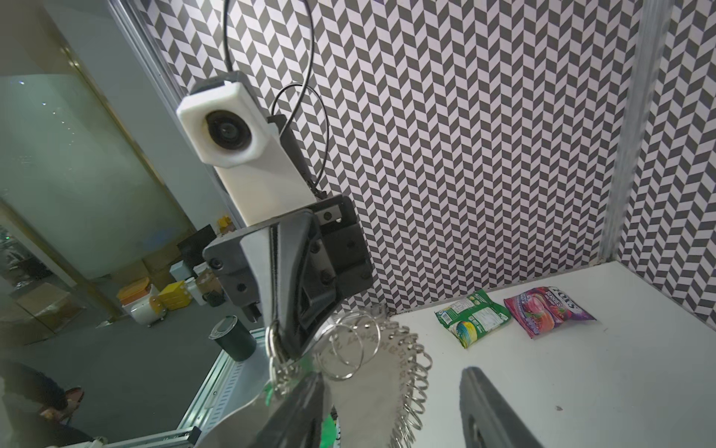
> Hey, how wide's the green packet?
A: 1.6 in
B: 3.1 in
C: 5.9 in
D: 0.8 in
C
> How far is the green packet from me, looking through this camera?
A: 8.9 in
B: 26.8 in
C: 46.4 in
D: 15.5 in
B
